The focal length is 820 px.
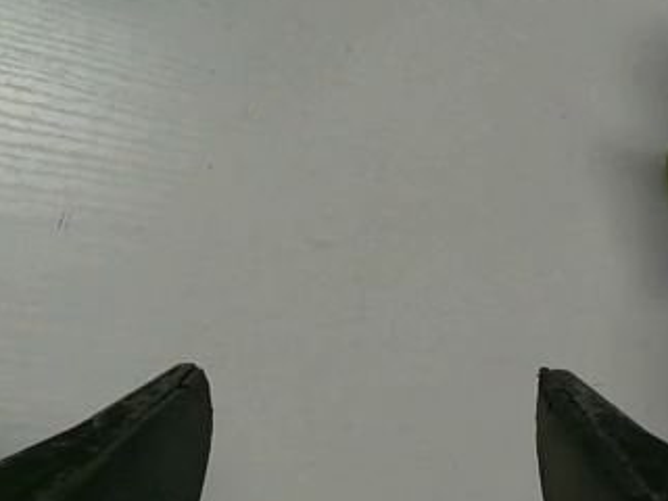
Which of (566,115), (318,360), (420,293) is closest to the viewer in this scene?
(318,360)

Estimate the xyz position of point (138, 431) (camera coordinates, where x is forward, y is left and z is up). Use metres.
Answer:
(0.111, 0.026, -0.024)

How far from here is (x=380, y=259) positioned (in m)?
0.357

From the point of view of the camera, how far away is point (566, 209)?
1.411 ft

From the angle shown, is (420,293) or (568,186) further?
(568,186)

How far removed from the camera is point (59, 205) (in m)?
0.279

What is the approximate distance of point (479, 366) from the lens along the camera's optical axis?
0.392m

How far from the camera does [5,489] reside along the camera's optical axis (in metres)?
0.090

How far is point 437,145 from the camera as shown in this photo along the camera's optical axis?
0.377 meters

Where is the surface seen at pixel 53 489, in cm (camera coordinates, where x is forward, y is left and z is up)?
(8.9, 3.0, -2.6)

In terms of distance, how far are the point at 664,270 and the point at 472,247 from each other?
0.545 ft

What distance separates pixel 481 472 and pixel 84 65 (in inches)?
10.00

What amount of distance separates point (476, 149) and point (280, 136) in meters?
0.110

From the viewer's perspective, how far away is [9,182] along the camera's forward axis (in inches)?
10.62

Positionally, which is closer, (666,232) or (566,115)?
(566,115)

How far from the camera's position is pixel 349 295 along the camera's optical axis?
0.347 m

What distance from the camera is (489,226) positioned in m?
0.396

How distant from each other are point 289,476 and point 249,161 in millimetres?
126

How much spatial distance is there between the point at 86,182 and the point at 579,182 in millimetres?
264

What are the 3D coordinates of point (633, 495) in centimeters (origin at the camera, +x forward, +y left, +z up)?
(8.4, -3.2, -2.6)

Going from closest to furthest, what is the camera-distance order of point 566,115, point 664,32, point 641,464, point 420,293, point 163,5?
1. point 641,464
2. point 163,5
3. point 420,293
4. point 566,115
5. point 664,32

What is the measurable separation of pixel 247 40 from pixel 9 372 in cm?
14.8

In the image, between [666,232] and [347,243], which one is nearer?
[347,243]
